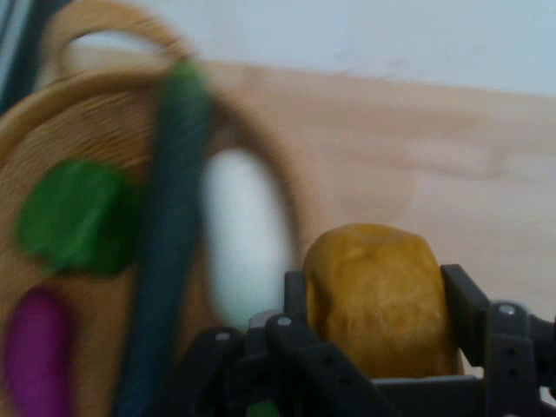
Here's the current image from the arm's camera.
Give me the depth of the surface at <439, 185>.
a) 9.0cm
b) 36.5cm
c) 4.5cm
d) 18.1cm
Answer: b
Give me the depth of the surface at <389, 119>.
a) 38.1cm
b) 77.8cm
Answer: a
Give me the depth of the surface at <473, 98>.
a) 4.9cm
b) 9.7cm
c) 19.1cm
d) 37.7cm
Answer: d
Give me the depth of the surface at <267, 95>.
a) 8.9cm
b) 18.9cm
c) 4.2cm
d) 40.0cm
Answer: d
Give me the depth of the surface at <532, 275>.
a) 20.7cm
b) 12.4cm
c) 57.5cm
d) 34.5cm
Answer: d
Give me the depth of the surface at <499, 56>.
a) 38.7cm
b) 12.4cm
c) 21.9cm
Answer: a
Range to the surface at <407, 29>?
a) 70.3cm
b) 40.2cm
c) 23.0cm
d) 122.8cm
Answer: b
Please compute the straight-line distance between the surface at <407, 29> and the surface at <499, 56>.
a) 4.5cm
b) 2.8cm
c) 11.0cm
d) 7.0cm
Answer: d
